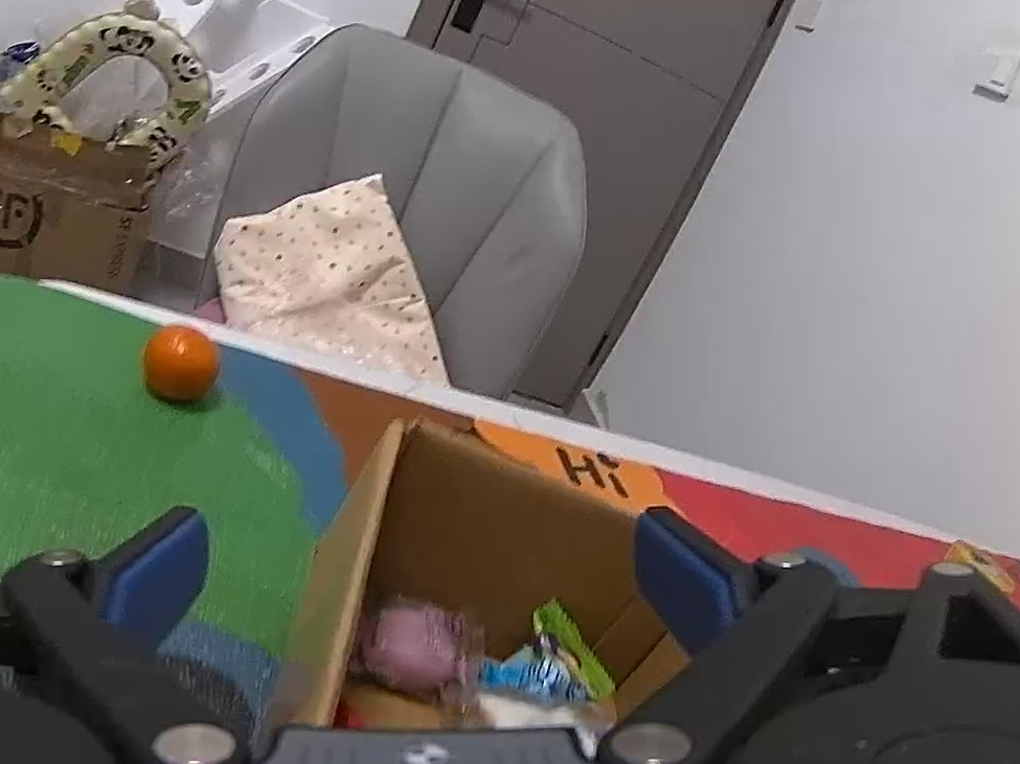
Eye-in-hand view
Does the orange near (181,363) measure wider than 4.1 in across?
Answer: no
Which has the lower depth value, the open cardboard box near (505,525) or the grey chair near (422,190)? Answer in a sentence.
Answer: Depth-wise, of the open cardboard box near (505,525) and the grey chair near (422,190), the nearer is the open cardboard box.
